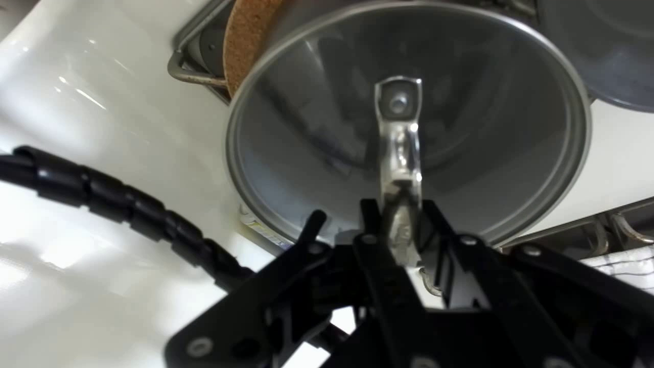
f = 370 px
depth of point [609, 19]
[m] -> 0.21 meters.
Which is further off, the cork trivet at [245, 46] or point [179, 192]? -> Point [179, 192].
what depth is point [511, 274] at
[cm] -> 10 centimeters.
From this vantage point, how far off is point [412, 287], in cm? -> 10 centimeters.
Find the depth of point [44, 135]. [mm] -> 280 millimeters.
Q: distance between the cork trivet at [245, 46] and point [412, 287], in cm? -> 19 centimeters.
